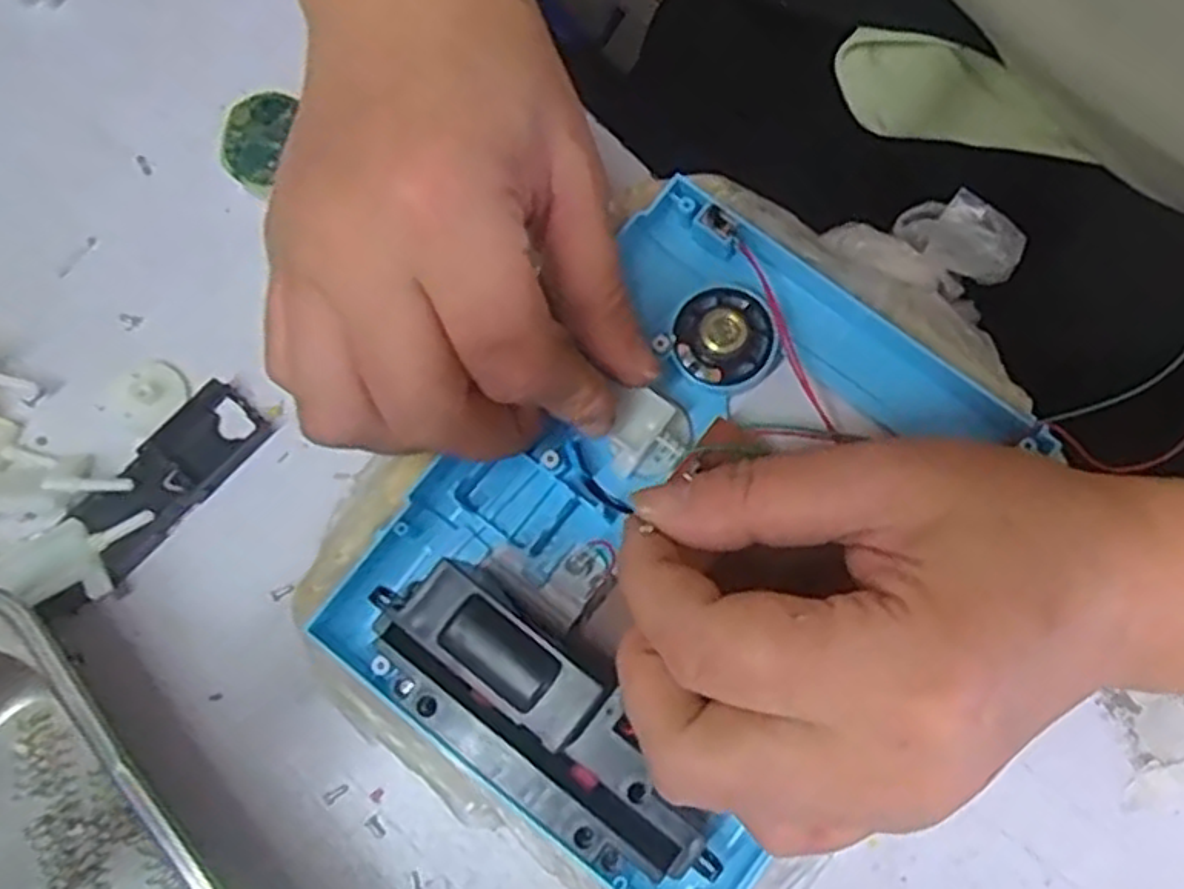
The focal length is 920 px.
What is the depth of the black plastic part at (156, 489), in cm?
28.5
